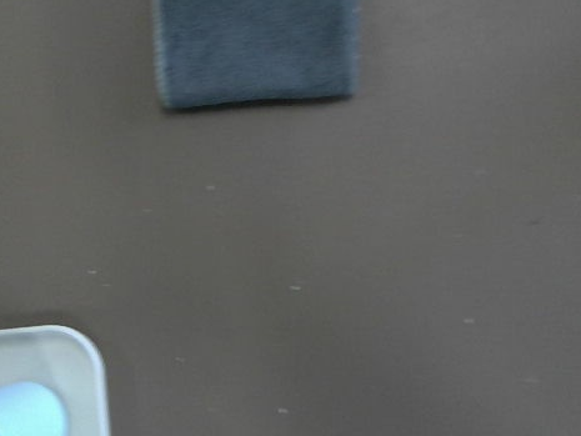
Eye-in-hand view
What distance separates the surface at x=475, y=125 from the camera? approx. 35.6 cm
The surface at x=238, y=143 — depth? approx. 36.7 cm
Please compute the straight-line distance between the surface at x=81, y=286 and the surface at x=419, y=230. approx. 22.0 cm
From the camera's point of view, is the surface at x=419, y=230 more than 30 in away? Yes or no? no
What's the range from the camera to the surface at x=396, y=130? approx. 35.9 cm
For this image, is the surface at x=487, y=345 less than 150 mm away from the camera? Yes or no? no
